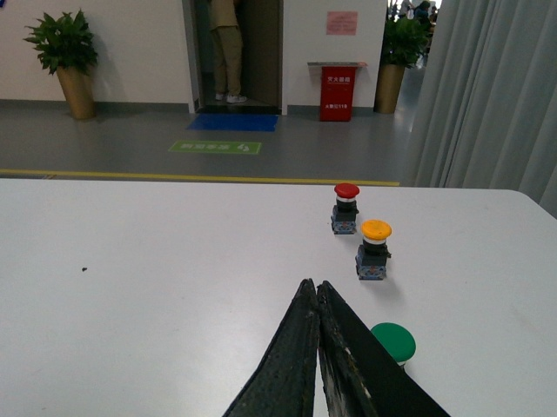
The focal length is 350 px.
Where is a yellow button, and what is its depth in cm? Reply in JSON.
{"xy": [377, 248], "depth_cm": 42.6}
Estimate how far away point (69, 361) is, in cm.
34.9
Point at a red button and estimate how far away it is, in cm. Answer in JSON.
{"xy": [345, 208], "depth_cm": 52.4}
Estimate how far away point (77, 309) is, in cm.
41.0
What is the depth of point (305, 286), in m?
0.096
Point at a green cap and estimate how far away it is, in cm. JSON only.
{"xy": [393, 341], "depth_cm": 28.5}
